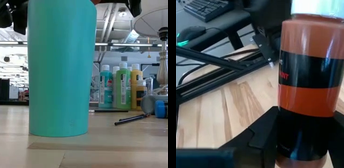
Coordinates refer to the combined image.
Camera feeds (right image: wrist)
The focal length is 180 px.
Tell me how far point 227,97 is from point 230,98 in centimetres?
1.5

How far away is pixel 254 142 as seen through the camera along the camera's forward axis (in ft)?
0.208

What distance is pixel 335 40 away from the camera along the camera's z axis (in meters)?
0.069

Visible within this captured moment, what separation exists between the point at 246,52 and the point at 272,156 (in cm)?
59.5

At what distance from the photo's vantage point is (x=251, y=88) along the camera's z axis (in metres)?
0.512

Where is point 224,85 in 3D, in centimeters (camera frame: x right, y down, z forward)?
(-10.6, 0.5, 56.6)

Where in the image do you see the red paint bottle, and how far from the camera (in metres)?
(313, 88), 0.076 metres

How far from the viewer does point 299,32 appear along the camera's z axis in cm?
7.2

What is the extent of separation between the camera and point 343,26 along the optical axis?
2.73 inches

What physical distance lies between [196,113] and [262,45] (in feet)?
0.986

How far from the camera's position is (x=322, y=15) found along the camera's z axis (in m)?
0.070

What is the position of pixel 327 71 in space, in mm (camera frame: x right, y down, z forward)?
(30, -5, 74)

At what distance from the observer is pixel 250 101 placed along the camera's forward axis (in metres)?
0.472

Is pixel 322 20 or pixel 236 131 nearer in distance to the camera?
pixel 322 20

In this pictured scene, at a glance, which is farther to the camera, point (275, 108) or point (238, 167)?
point (275, 108)

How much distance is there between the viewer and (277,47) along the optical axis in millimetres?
549

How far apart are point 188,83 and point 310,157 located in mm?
571

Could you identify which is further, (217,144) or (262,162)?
(217,144)
